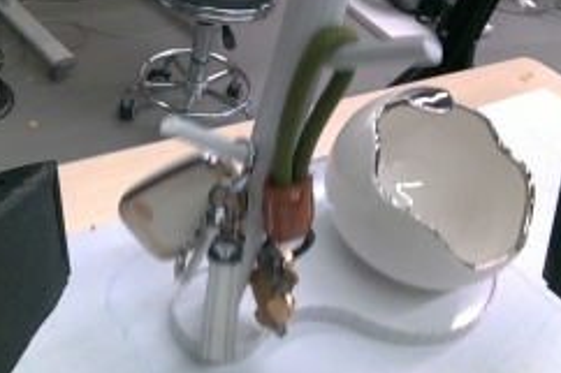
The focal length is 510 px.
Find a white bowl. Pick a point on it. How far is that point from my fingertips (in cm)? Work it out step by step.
Where the fingertips would meet: at (298, 188), depth ≈ 11.4 cm
White bowl: at (430, 188), depth ≈ 37.0 cm
Forward = object depth - fingertip depth = 37.0 - 11.4 = 25.6 cm
Right of the fingertips ≈ 11.9 cm
Down from the fingertips ≈ 1.7 cm
Straight-line distance = √(forward² + right² + down²) = √(25.6² + 11.9² + 1.7²) = 28.3 cm
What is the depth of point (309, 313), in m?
0.31
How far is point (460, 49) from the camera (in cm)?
144.7
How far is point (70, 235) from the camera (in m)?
0.33
